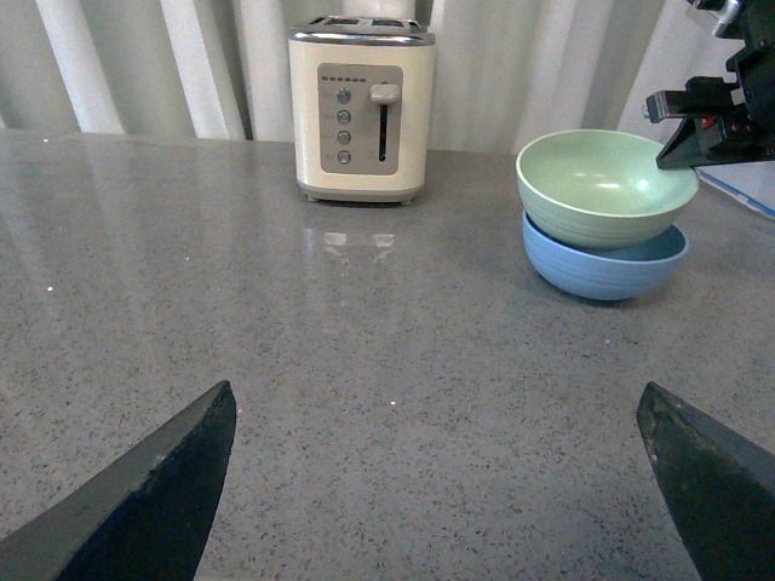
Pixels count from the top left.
What's the minimum gripper opening that fits around the green bowl near x=596, y=190?

roughly 13.7 cm

the green bowl near x=596, y=190 or the blue bowl near x=601, y=275 nearer to camera

the blue bowl

